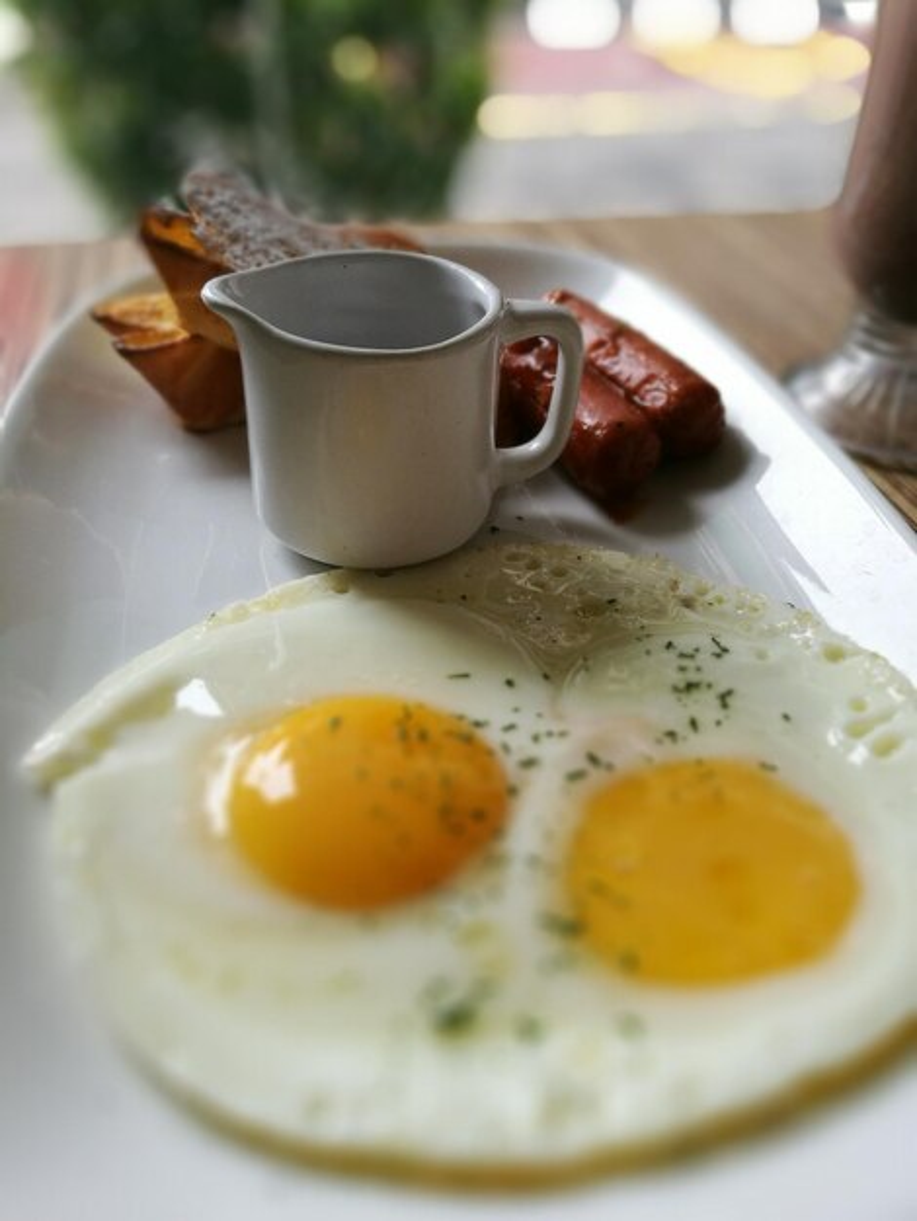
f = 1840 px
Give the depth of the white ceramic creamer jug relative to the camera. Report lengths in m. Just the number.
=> 0.373
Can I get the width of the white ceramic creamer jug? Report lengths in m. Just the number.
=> 0.079
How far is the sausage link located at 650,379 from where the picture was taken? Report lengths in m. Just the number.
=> 0.433
